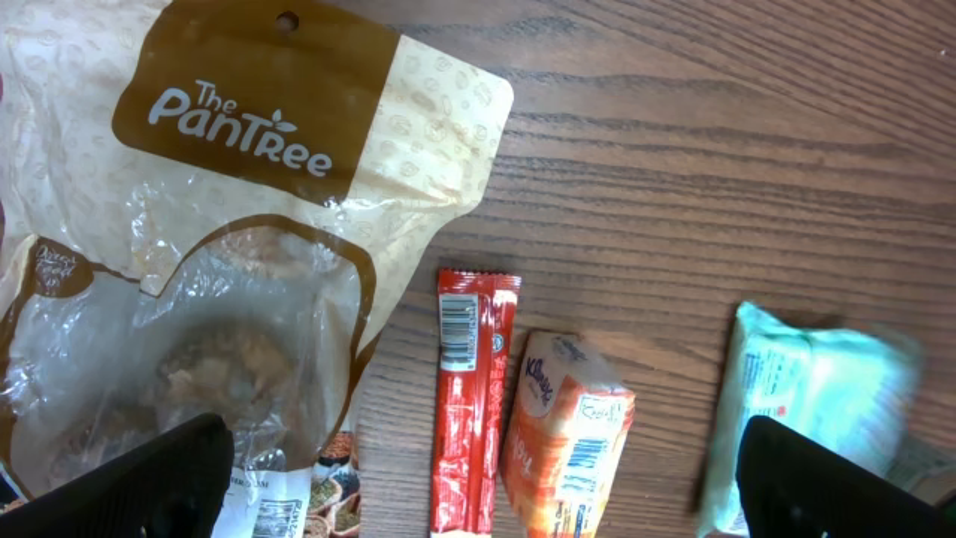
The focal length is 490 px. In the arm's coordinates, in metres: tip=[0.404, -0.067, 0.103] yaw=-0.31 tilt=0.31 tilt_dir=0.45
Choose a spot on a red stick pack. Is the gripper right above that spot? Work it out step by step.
Red stick pack: pixel (475, 296)
Spot straight below the gripper: (415, 288)
Offset right in the image ≈ 0.022 m
Offset up in the image ≈ -0.001 m
Image right, in the arm's axes = (cos(yaw), sin(yaw)) = (cos(-0.31), sin(-0.31)) = (0.952, -0.305)
Image up, in the arm's axes = (-sin(yaw), cos(yaw)) = (0.305, 0.952)
Move = offset right * image right + offset up * image up = 0.022 * (0.952, -0.305) + (-0.001) * (0.305, 0.952) = (0.021, -0.008) m
New position = tip + move = (0.404, -0.067) + (0.021, -0.008) = (0.425, -0.075) m
Distance to move = sqrt(0.021^2 + (-0.008)^2) = 0.022 m
Lined up (within 0.02 m)? 0.022 >= 0.02, so no
